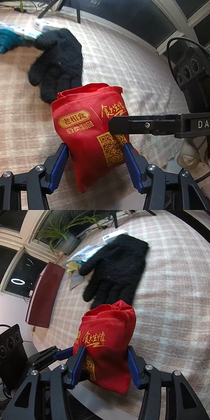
Prompt: What's the z-distance of the fuzzy black knit glove at pixel 58,63 from the camera, in millimeters?
Response: 201

Prompt: Can you tell how far the point at 77,170 is from the camera, in millimeters?
Response: 113

Prompt: What's the distance from my viewpoint to the point at 94,87, in millimeters?
Response: 147

Prompt: Does the point at 134,67 lie beyond 1000 mm of the camera?
Response: no

Prompt: the camera and the point at 121,17 less than 300 mm apart?
Response: no

Prompt: As seen in the photo, which lies farther from the camera: the point at 65,71 or the point at 134,60?
Response: point at 134,60

Prompt: Work out how far the point at 188,132 is from the camera's viewpoint. [millimeters]
Response: 82

